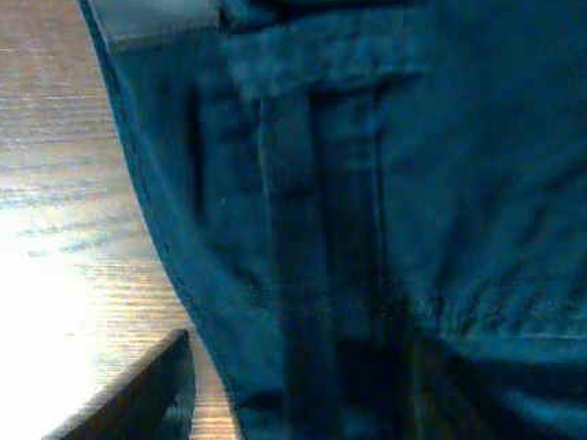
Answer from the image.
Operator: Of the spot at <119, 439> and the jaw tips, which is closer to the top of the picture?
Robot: The jaw tips.
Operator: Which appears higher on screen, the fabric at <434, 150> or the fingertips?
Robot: The fabric at <434, 150>.
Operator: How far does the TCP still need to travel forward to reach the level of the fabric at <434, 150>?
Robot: 2 inches.
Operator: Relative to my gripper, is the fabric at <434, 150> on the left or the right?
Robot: Right.
